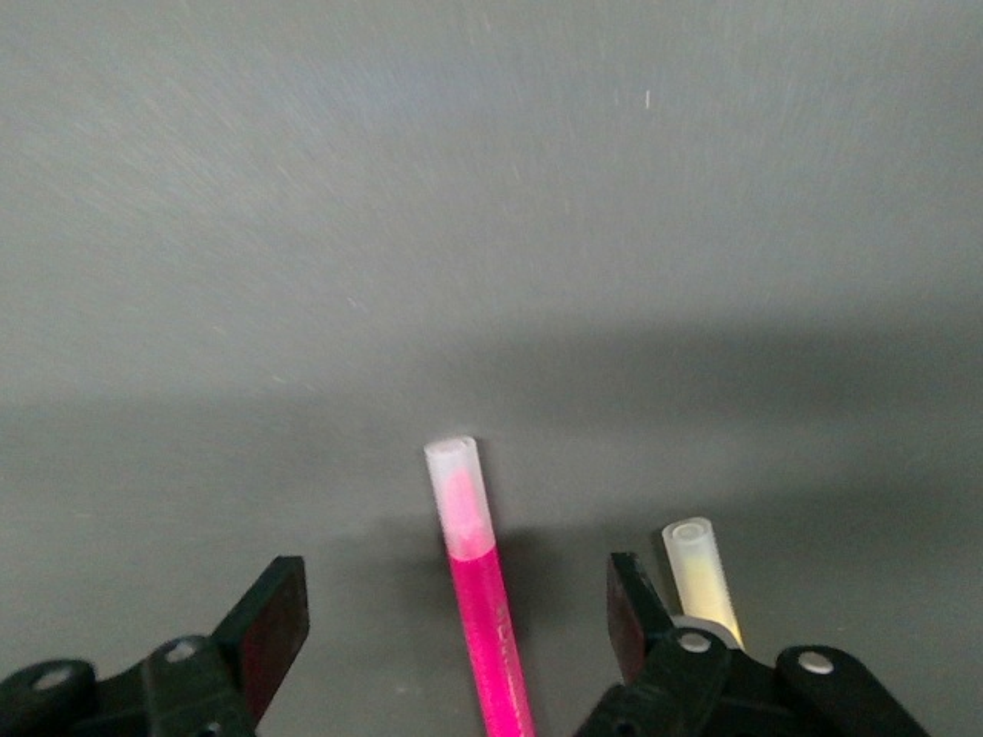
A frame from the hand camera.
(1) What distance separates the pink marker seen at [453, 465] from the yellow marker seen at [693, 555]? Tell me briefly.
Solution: Roughly 0.083 m.
